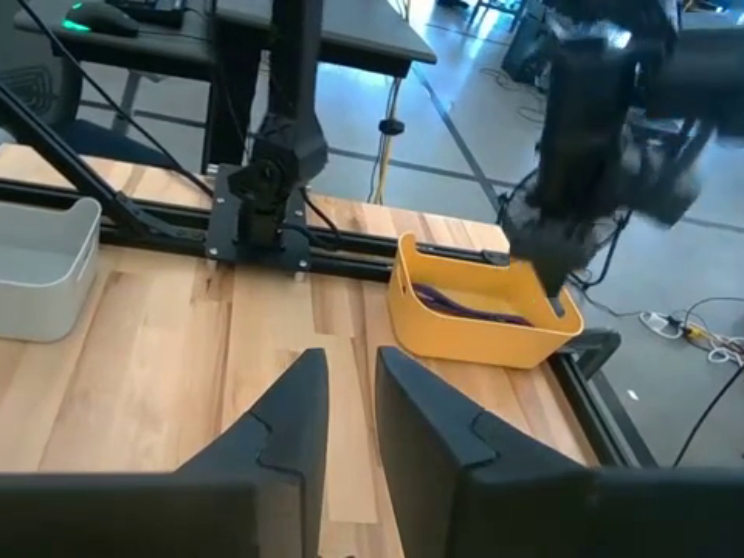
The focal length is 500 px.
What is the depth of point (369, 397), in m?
0.50
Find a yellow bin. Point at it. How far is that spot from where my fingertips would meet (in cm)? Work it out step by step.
Where the fingertips would meet: pixel (355, 367), depth ≈ 10.9 cm
Yellow bin: pixel (489, 287), depth ≈ 66.3 cm
Forward = object depth - fingertip depth = 66.3 - 10.9 = 55.4 cm
Right of the fingertips ≈ 23.1 cm
Down from the fingertips ≈ -1.1 cm
Straight-line distance = √(forward² + right² + down²) = √(55.4² + 23.1² + (-1.1)²) = 60.0 cm
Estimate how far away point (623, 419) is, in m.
1.75
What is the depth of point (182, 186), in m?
0.69
